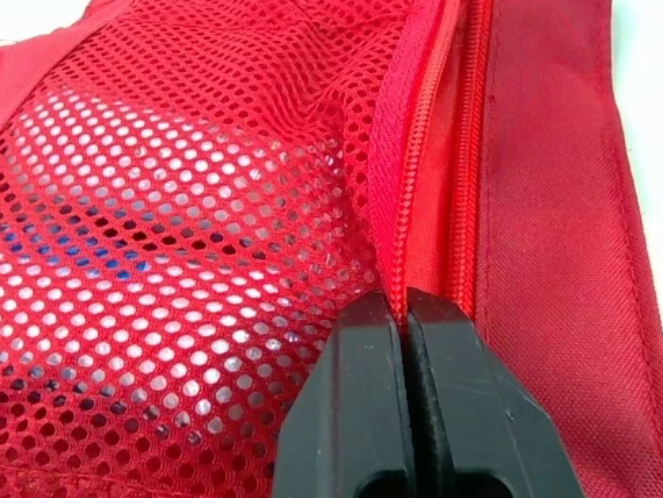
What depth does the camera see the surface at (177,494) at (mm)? 91 millimeters.
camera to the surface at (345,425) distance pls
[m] 0.061 meters.
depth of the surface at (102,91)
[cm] 14.5 centimeters.
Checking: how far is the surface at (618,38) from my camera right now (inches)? 5.6 inches.
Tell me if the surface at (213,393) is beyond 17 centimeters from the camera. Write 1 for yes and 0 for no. 0
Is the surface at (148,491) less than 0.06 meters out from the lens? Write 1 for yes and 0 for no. 0
